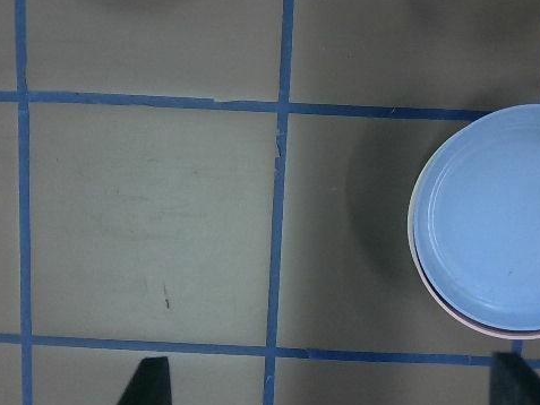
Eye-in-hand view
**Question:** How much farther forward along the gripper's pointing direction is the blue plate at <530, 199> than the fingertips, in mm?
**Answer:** 333 mm

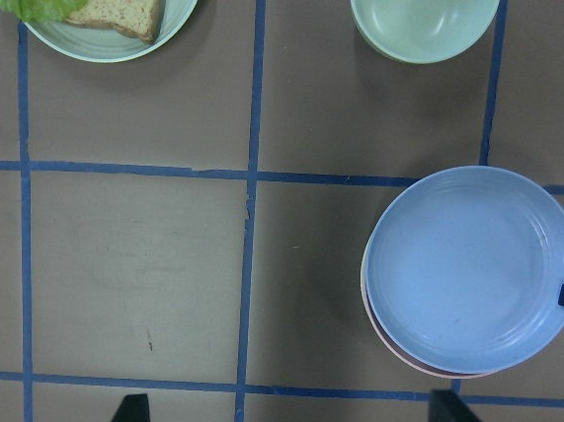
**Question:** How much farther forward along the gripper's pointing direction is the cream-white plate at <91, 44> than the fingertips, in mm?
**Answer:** 327 mm

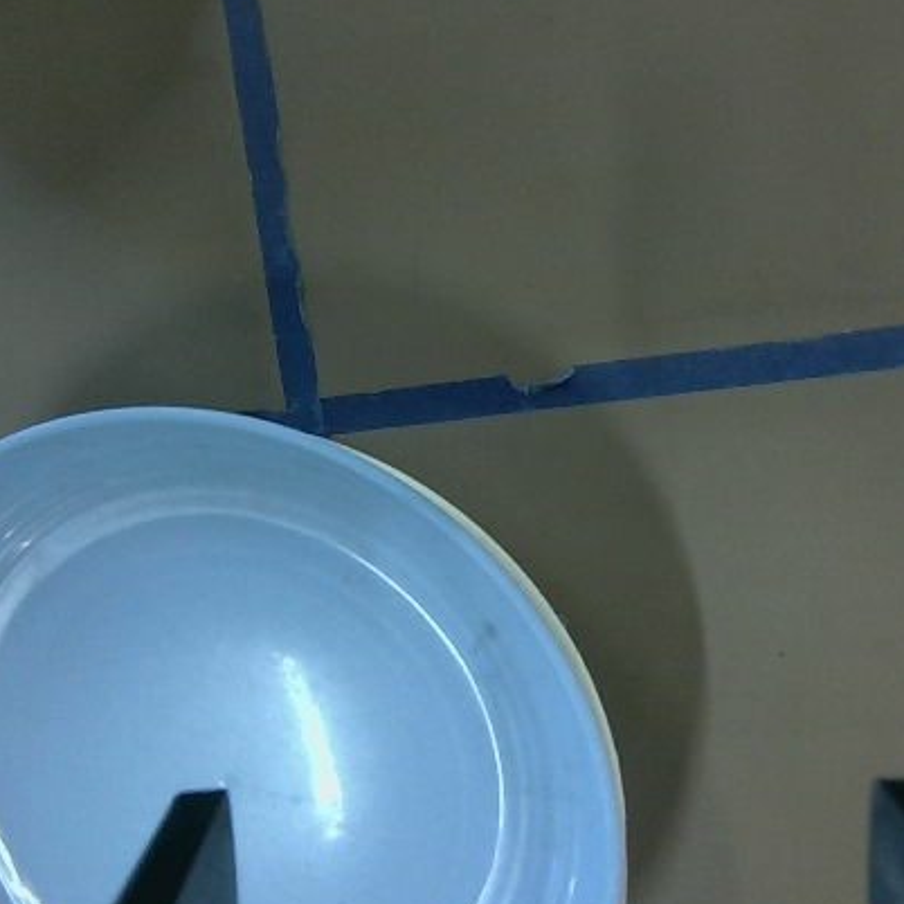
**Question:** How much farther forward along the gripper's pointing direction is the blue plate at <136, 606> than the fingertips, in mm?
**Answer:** 115 mm

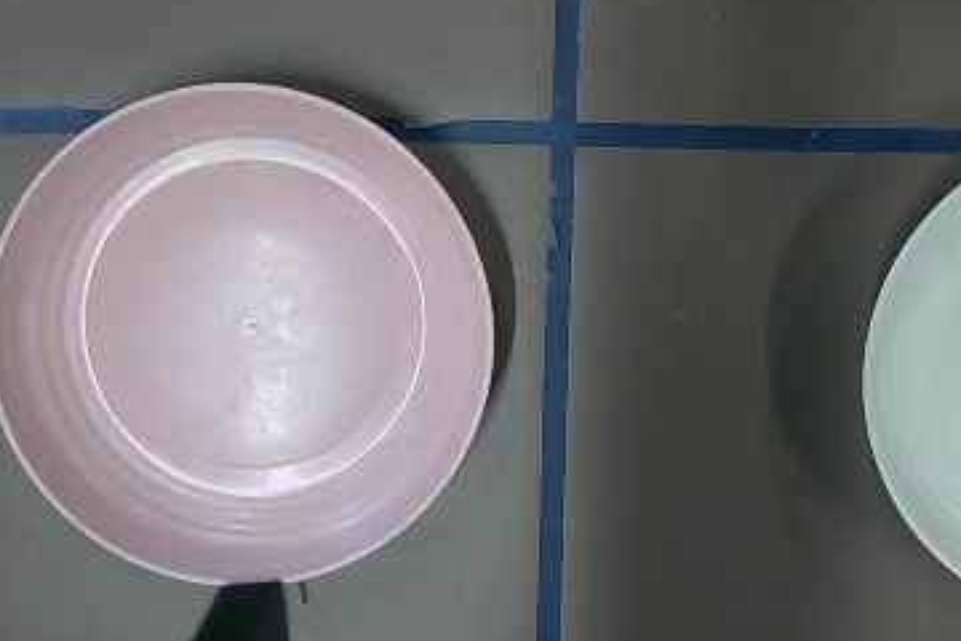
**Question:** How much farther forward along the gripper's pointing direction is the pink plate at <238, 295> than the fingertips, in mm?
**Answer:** 349 mm

